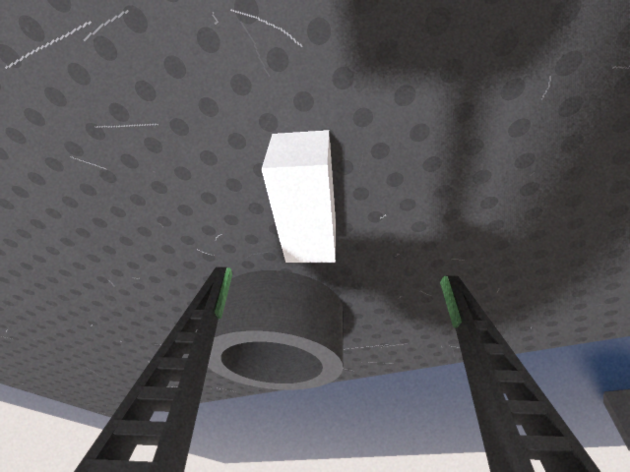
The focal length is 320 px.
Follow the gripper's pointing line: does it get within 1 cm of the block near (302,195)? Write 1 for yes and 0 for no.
0
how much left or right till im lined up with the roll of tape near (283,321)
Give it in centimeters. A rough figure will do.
left by 3
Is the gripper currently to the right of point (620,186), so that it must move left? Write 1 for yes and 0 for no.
0
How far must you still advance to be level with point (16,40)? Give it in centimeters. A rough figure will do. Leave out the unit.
7
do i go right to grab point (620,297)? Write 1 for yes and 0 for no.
1
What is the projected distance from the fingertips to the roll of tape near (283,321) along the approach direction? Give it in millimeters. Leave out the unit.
19
